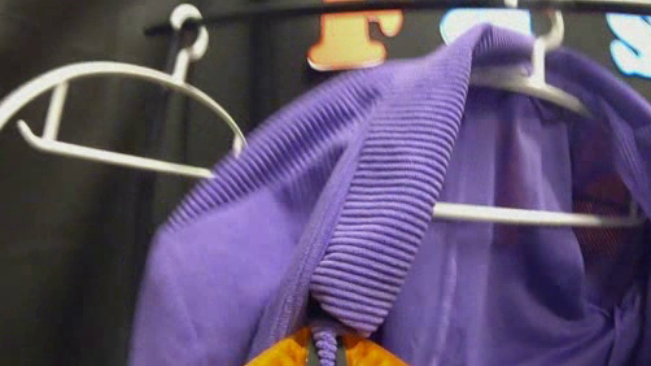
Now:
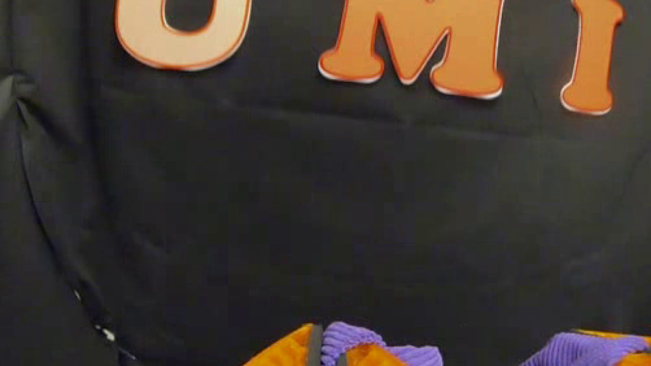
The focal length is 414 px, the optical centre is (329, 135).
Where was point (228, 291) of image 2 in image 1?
out of view
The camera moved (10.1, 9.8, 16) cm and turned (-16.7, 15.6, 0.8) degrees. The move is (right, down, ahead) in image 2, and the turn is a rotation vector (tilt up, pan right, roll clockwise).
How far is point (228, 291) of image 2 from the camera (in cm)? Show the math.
Same point in image 1: out of view, so can't triangulate
Estimated depth ~ 80.6 cm
